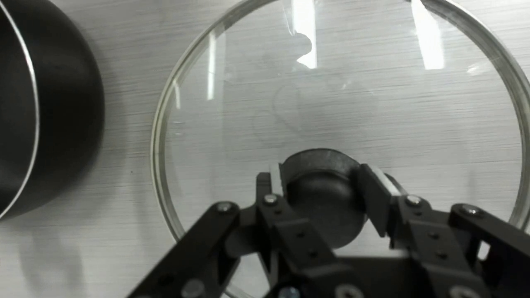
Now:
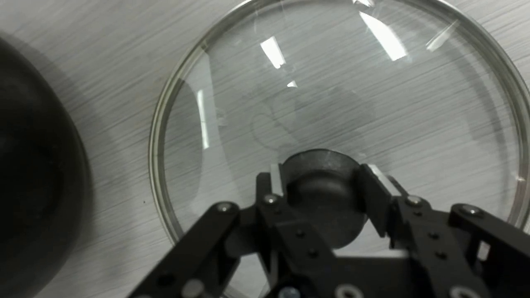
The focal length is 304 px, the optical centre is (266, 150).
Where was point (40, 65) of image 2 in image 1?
[98, 56]
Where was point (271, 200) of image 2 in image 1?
on the gripper
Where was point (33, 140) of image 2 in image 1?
[83, 110]
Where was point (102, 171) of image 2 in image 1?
[110, 140]
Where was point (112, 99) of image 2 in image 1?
[138, 96]
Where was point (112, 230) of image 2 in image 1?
[100, 183]
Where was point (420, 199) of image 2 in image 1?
on the gripper
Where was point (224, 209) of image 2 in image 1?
on the gripper
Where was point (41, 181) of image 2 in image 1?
[78, 137]
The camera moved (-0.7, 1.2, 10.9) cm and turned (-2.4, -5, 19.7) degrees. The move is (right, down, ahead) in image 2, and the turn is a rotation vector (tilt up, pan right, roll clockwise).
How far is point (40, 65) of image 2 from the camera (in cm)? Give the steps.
Same point in image 1: (98, 56)
Lens distortion: small
Corrected for the turn = (98, 56) rotated by (2.4, 5, -19.7) degrees = (107, 103)
Disparity in x = 107 - 40 = 67 px
Pixels from centre = 107 - 266 = -159 px
Depth = (focal length * move right - pixels from centre * move ahead) / disparity = (304 * (-0.7) - (-159) * 10.9) / 67 = (-212.8 - (-1733.1)) / 67 = 1520.3 / 67 = 22.7 cm
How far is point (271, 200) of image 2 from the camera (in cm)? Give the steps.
Same point in image 1: it moves with the camera, so can't triangulate
Depth ~ 12.5 cm
